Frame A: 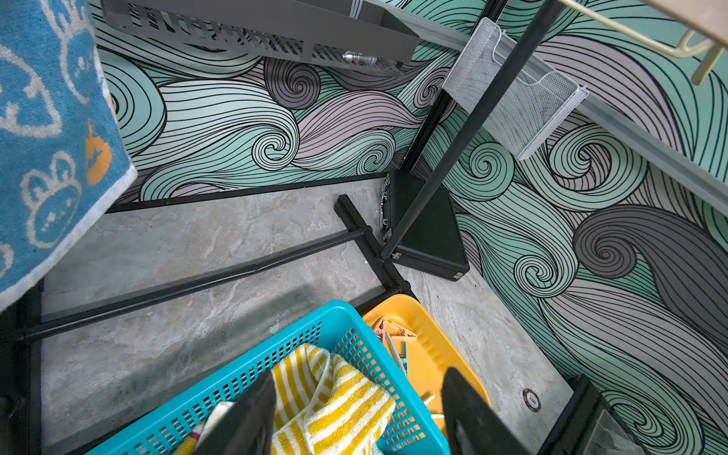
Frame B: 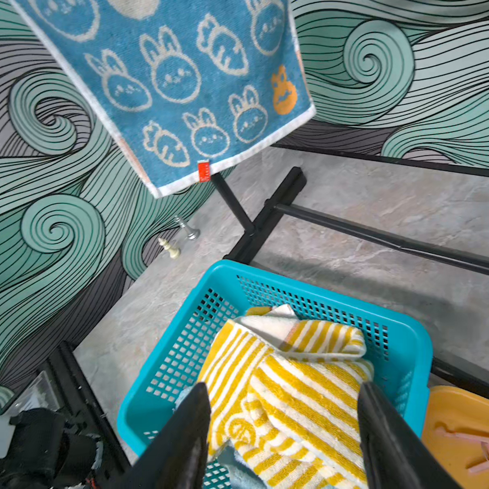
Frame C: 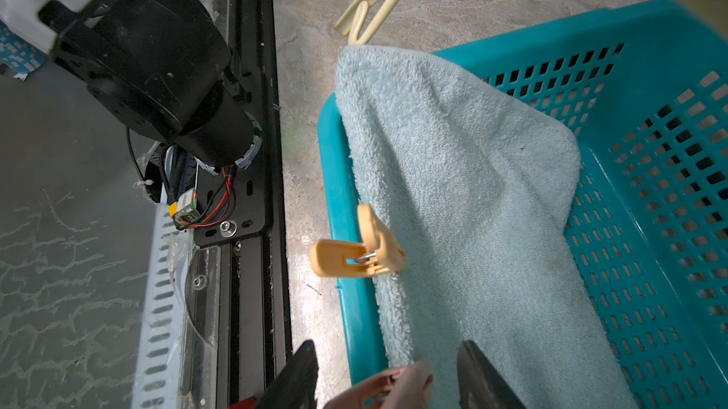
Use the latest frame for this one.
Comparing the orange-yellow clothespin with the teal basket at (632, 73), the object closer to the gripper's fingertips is the orange-yellow clothespin.
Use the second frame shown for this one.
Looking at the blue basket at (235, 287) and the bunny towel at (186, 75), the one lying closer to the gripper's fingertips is the bunny towel.
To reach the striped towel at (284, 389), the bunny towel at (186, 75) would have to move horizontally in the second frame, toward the right.
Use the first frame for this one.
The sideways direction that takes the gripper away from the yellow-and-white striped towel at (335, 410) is right.
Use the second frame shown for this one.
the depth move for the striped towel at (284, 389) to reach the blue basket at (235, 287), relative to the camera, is farther
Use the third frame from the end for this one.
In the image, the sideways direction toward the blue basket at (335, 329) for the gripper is left.
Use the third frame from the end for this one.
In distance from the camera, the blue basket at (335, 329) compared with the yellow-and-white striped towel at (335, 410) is farther.
